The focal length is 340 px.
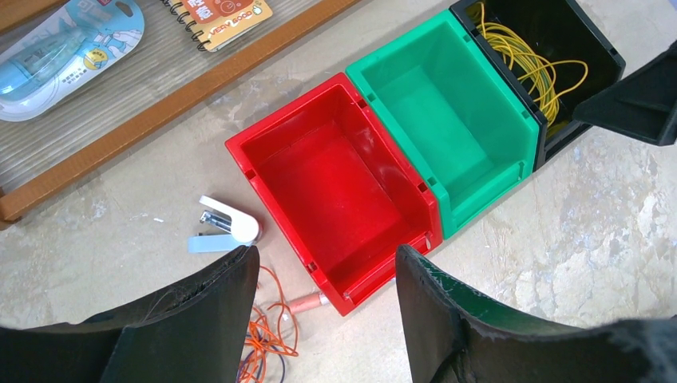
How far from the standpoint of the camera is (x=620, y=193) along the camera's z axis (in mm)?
396

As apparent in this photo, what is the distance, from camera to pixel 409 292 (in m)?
0.120

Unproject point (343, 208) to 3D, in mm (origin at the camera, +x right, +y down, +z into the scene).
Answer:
(0, 14, 358)

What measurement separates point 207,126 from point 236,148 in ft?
0.331

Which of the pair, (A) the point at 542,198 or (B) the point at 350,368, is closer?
(B) the point at 350,368

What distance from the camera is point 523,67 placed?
15.79 inches

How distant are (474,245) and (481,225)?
0.91 inches

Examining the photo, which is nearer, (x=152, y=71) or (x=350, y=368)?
(x=350, y=368)

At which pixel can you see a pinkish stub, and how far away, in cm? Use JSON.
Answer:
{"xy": [305, 302], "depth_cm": 33.6}

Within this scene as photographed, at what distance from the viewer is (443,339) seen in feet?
0.263

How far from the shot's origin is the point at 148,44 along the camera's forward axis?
36.2cm

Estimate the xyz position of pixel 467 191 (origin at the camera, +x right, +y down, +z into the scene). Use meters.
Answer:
(0.128, -0.004, 0.355)

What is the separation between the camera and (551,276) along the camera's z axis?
371 millimetres

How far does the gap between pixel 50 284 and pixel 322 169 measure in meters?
0.279

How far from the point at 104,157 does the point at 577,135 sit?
0.484 metres

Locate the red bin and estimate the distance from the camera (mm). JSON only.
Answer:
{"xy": [328, 183], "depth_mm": 360}

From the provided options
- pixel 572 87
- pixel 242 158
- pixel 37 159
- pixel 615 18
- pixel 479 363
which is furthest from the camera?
pixel 615 18

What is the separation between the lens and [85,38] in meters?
0.336

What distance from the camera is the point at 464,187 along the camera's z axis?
373 mm
